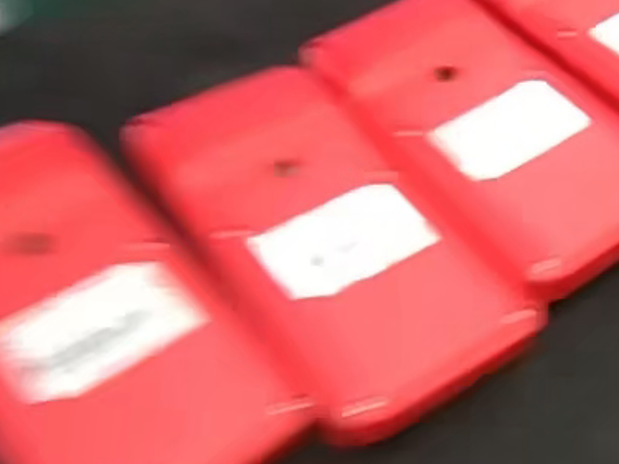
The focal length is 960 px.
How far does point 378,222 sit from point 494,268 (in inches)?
1.35

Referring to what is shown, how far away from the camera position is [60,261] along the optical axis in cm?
25.4

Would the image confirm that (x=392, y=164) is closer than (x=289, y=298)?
No

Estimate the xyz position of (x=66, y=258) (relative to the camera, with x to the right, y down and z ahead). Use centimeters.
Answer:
(-6.2, 0.7, 25.5)

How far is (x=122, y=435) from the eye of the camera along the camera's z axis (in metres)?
0.23

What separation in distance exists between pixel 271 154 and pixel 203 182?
0.02 m

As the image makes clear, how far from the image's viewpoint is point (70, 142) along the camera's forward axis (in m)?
0.28

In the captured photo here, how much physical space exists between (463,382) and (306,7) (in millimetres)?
179

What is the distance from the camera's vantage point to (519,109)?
290 millimetres

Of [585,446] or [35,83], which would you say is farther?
[35,83]

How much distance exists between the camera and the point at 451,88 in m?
0.30

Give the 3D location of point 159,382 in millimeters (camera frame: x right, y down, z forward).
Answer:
(-36, 36, 236)

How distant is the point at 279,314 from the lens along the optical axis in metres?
0.25

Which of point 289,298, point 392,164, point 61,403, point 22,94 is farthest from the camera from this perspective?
point 22,94

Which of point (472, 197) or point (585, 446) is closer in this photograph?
point (585, 446)

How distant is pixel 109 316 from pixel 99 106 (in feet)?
0.36

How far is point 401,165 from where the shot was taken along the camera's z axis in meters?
0.28

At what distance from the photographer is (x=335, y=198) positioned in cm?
27.2

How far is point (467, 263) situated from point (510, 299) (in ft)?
0.05

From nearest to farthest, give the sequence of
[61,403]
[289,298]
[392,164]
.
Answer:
[61,403], [289,298], [392,164]

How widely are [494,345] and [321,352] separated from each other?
0.149 ft

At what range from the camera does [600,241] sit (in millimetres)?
263

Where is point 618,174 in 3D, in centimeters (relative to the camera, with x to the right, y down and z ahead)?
(9.0, -1.7, 27.3)
